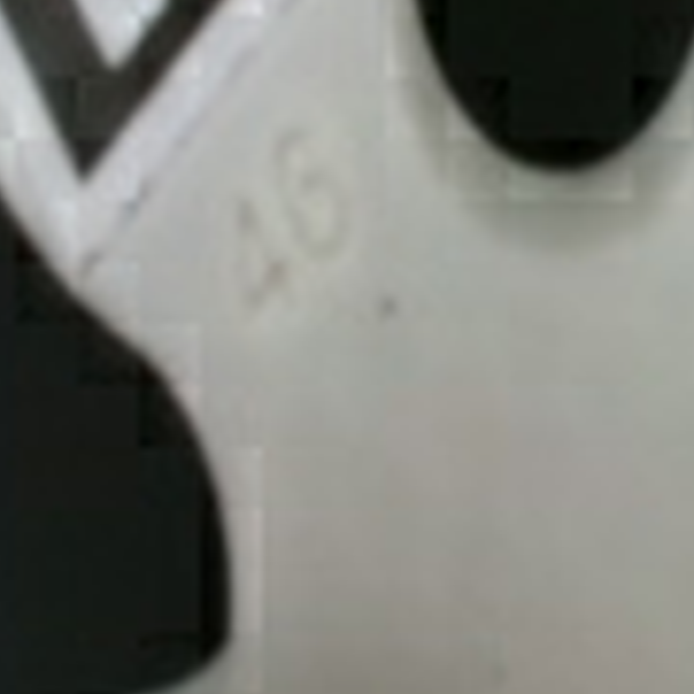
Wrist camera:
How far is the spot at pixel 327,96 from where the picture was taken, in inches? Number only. 3.6
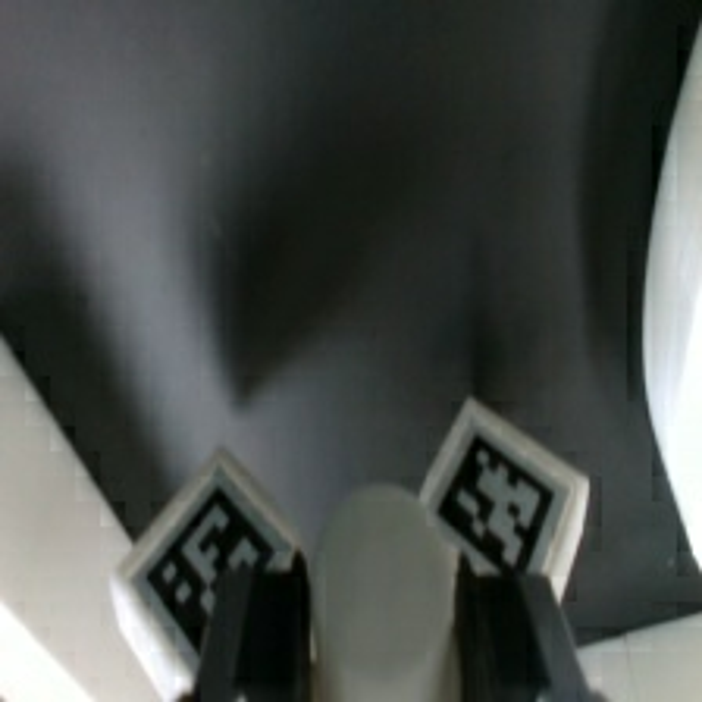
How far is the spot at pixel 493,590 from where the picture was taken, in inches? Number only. 2.8
